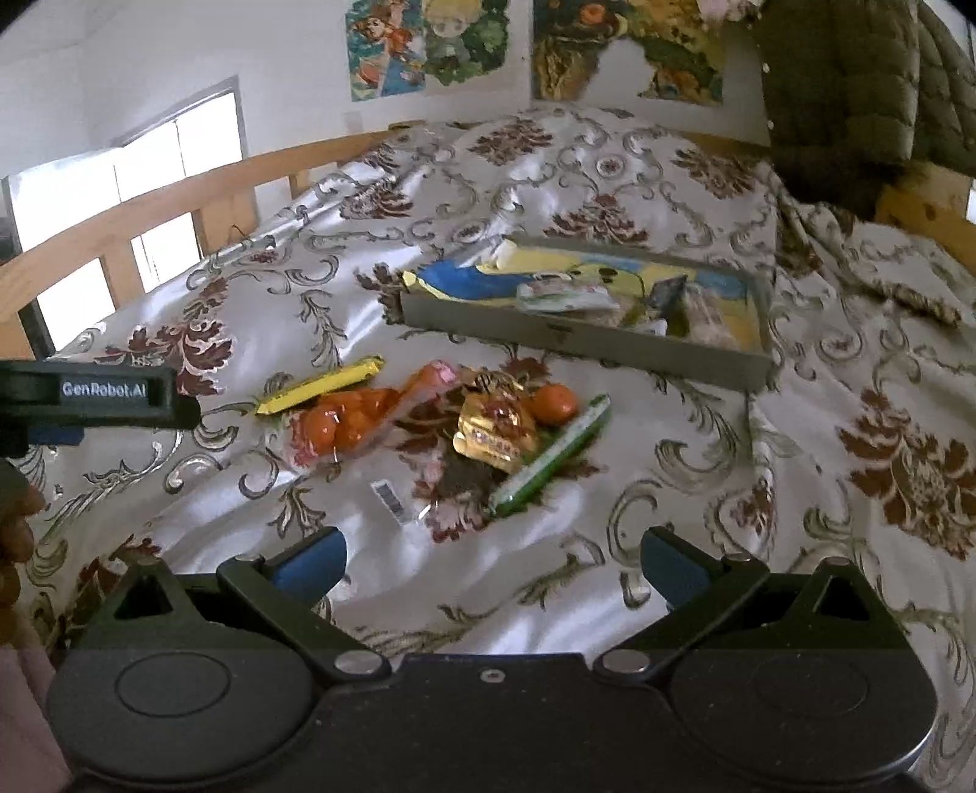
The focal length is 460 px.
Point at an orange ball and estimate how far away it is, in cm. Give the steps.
Position in the image: (552, 403)
Opposite edges: (534, 417), (573, 391)
Span in the image = √((573 - 534)² + (417 - 391)²) = 47 px
True span ≈ 3.5 cm
Depth = focal length · true span / span in the image = 460 · 3.5 / 47 = 34.3 cm
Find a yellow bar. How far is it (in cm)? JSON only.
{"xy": [321, 386], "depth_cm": 31.3}
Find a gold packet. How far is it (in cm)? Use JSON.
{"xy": [495, 424], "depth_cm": 31.2}
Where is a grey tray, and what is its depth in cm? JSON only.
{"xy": [580, 336], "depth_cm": 38.3}
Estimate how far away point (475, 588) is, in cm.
22.0
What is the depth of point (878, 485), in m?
0.24
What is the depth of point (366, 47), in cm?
100.1
